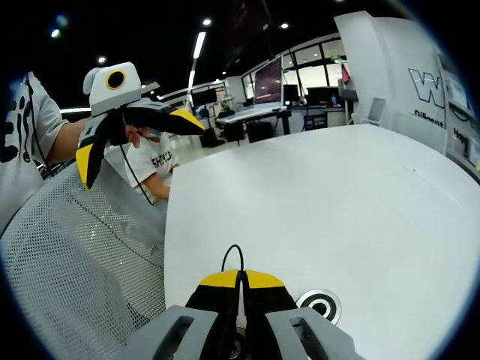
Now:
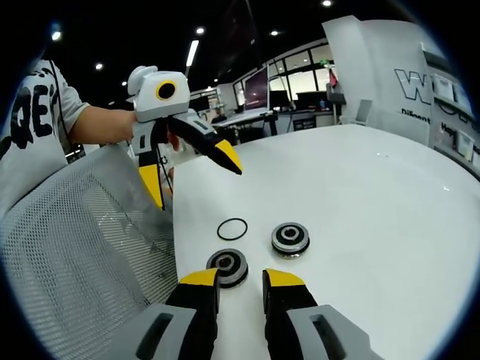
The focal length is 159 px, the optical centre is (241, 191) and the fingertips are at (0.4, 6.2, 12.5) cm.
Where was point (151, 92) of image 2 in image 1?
[101, 83]
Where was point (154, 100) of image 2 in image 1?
[104, 90]
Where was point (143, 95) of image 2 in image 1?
[94, 88]
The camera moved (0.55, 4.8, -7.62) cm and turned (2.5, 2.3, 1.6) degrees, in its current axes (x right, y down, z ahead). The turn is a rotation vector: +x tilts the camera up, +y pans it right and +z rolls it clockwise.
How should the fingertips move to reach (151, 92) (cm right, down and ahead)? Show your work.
In image 1: (101, 83)
Lens distortion: too large to triangulate
Estimated depth: about 14.5 cm
Right of the camera: about -11.2 cm
Down from the camera: about -12.2 cm
From the fingertips = (right, down, depth) - fingertips = (-11.2, -12.2, 14.5) - (0.4, 6.2, 12.5) = (-11.6, -18.4, 2.0) cm
Would the fingertips close on that exact spot? no
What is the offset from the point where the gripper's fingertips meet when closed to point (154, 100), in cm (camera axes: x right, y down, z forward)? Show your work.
In image 1: (104, 90)
Lens distortion: too large to triangulate
Estimated depth: about 15.4 cm
Right of the camera: about -11.0 cm
Down from the camera: about -11.5 cm
From the fingertips = (right, down, depth) - fingertips = (-11.0, -11.5, 15.4) - (0.4, 6.2, 12.5) = (-11.4, -17.7, 2.9) cm
Would the fingertips close on that exact spot? no
